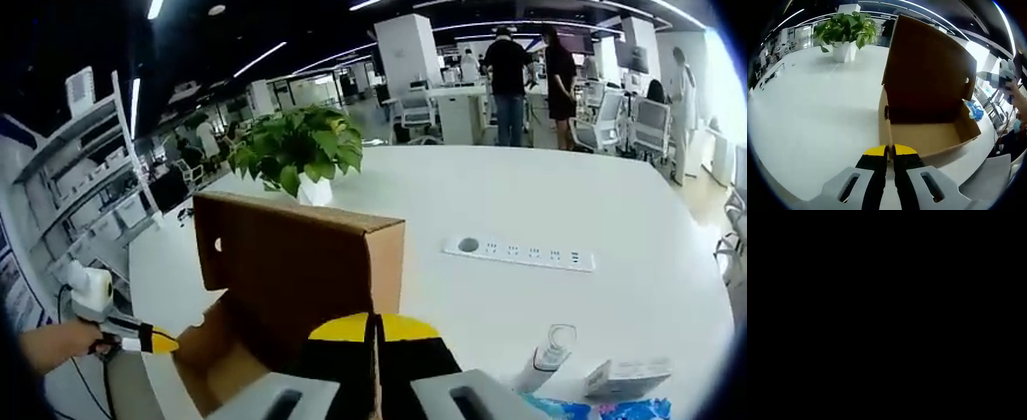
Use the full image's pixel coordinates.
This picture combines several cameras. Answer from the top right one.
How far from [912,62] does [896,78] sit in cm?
5.0

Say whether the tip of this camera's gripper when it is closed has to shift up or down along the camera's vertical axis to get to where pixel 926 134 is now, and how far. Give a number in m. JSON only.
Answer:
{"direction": "down", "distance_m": 0.029}

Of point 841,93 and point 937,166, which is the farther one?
point 841,93

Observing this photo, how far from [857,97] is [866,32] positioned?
1.272 feet

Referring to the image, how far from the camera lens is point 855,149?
0.17 metres

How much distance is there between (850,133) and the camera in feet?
0.64

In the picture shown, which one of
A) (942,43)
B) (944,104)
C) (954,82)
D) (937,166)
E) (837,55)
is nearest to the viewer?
(942,43)

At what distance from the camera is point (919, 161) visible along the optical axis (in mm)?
68

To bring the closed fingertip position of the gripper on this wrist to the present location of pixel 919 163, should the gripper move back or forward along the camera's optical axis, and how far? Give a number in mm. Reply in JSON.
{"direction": "back", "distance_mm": 59}

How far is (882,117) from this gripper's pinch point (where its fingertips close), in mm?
54

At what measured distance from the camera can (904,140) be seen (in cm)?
20.2

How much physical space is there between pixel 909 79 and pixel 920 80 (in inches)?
1.09

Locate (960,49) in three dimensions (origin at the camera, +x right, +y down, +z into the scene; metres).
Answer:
(0.185, -0.146, 0.158)

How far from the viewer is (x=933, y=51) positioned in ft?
0.54

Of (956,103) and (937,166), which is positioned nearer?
(937,166)

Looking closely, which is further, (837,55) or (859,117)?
(837,55)

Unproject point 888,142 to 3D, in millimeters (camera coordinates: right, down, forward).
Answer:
(-3, 50, 113)

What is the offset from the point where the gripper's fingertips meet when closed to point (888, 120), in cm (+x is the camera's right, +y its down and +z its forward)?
(0.0, -2.7, 0.9)

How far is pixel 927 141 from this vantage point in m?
0.21

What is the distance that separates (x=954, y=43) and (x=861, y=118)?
1.018 feet

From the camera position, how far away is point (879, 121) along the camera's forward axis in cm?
21.3

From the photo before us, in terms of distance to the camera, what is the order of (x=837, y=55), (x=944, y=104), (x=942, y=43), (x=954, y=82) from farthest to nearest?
(x=837, y=55) → (x=944, y=104) → (x=954, y=82) → (x=942, y=43)

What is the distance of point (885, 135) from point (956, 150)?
0.26 metres

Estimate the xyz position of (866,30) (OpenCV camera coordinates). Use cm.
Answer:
(-13.3, -40.9, 37.4)

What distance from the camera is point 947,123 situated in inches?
10.70

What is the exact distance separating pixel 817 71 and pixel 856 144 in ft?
1.35

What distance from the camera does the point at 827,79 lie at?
1.007ft
